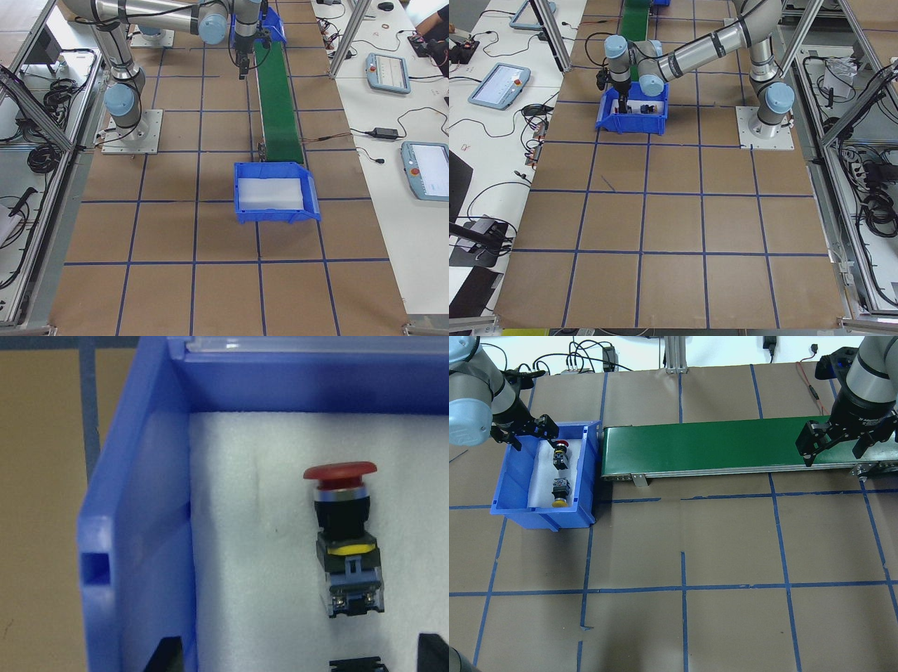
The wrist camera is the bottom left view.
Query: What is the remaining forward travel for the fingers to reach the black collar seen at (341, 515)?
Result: 4.3 centimeters
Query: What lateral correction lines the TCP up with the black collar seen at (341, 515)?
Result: right: 2.5 centimeters
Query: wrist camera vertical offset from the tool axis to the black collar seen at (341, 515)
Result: up: 4.9 centimeters
